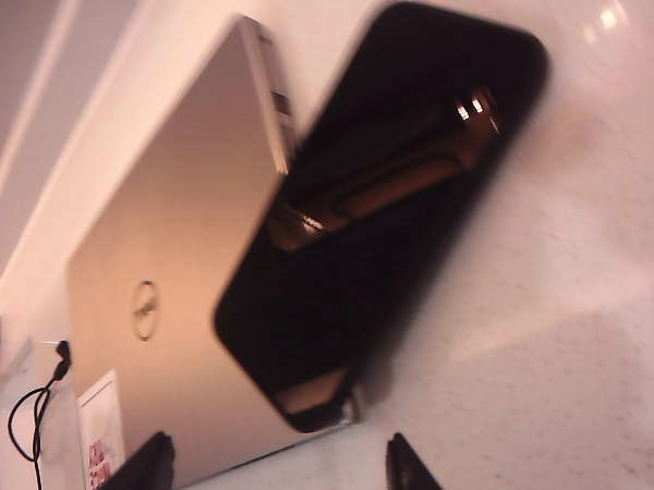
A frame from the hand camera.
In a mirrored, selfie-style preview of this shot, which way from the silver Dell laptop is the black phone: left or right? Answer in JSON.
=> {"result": "left"}
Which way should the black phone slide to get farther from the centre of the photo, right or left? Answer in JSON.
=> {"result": "right"}
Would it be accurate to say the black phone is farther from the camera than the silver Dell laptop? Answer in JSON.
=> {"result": "no"}
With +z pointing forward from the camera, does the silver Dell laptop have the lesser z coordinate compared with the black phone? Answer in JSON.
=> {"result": "no"}
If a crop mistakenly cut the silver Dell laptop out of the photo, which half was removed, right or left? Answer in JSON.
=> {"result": "left"}
